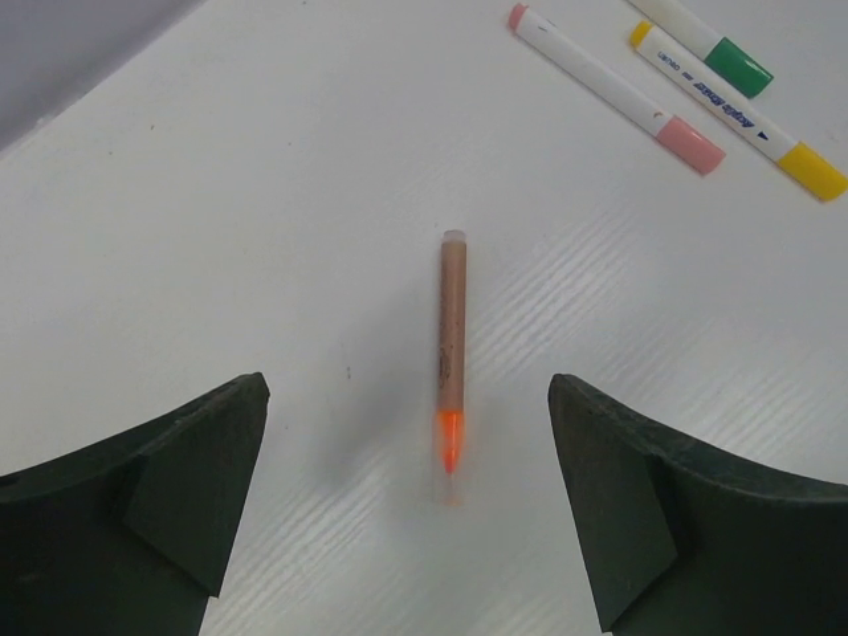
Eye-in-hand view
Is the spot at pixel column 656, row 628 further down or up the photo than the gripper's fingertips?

Down.

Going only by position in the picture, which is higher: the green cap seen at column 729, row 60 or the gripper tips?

The green cap seen at column 729, row 60.

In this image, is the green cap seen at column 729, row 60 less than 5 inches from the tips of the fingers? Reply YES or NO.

NO.

